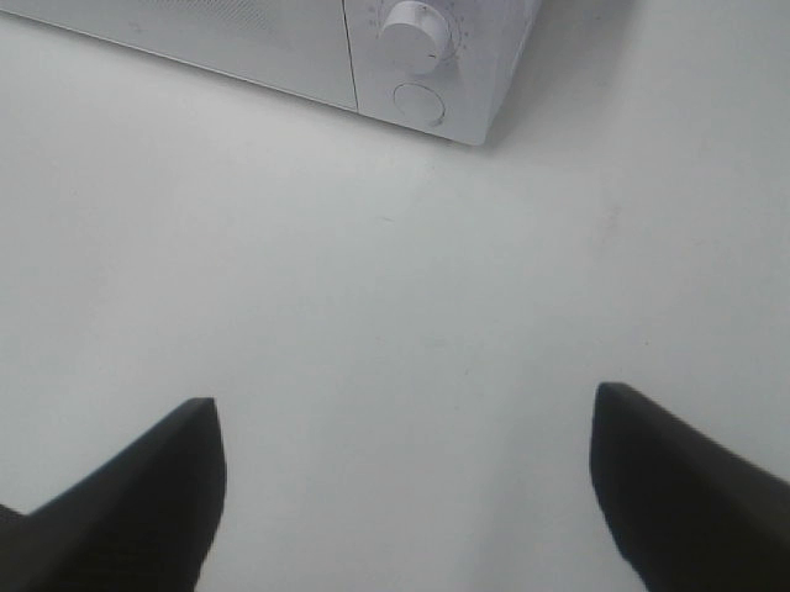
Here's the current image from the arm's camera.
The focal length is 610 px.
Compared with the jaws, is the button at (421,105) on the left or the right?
right
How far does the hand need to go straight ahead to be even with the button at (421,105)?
30.5 centimeters
